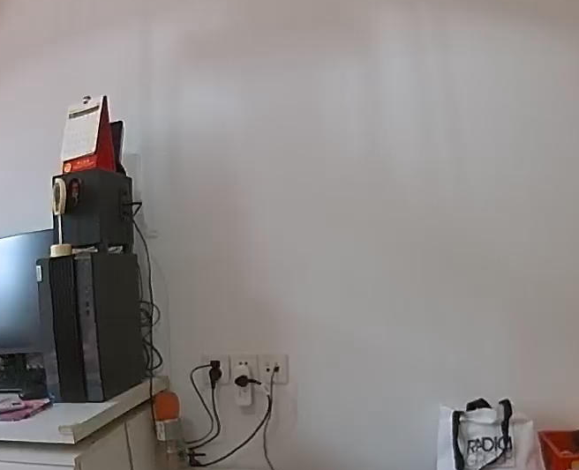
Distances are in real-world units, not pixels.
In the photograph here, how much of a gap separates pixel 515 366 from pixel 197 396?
0.974m

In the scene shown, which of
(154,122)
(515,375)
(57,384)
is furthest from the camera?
(154,122)

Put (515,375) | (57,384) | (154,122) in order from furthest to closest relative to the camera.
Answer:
(154,122) → (515,375) → (57,384)

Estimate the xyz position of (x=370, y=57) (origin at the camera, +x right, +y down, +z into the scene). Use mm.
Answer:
(236, -564, 1649)

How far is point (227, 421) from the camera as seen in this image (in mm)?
1598

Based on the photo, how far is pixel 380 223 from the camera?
1590mm

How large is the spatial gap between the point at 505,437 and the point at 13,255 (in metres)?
1.569

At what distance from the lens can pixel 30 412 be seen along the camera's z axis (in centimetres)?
118.7

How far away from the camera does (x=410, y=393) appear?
1528 millimetres

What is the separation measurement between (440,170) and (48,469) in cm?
131.8

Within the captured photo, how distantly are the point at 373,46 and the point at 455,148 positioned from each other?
1.356 ft

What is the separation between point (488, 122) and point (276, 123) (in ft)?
2.078

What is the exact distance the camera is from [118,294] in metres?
1.443

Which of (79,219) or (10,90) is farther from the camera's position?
(10,90)

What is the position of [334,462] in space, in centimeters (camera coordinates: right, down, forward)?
(13.1, 67.9, 154.1)

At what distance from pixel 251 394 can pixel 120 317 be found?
46.5 cm

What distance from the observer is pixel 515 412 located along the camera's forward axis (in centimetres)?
147.4

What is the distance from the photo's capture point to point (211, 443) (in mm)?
1598

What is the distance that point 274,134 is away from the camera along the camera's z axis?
166.9 cm

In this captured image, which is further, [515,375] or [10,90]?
[10,90]

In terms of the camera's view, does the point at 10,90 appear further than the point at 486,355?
Yes

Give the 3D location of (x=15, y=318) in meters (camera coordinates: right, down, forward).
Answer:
(-0.873, 0.219, 1.584)

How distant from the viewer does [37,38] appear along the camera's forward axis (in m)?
1.880
